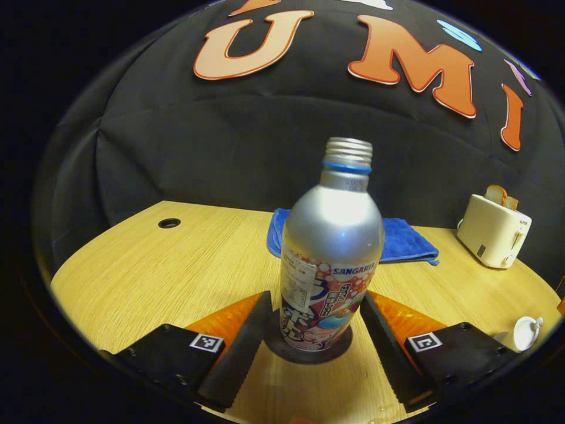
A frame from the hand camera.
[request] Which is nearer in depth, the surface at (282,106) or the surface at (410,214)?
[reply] The surface at (282,106)
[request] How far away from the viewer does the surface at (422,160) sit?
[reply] 316mm
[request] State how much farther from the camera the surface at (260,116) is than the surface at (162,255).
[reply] 84mm
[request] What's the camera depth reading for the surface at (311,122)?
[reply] 314mm
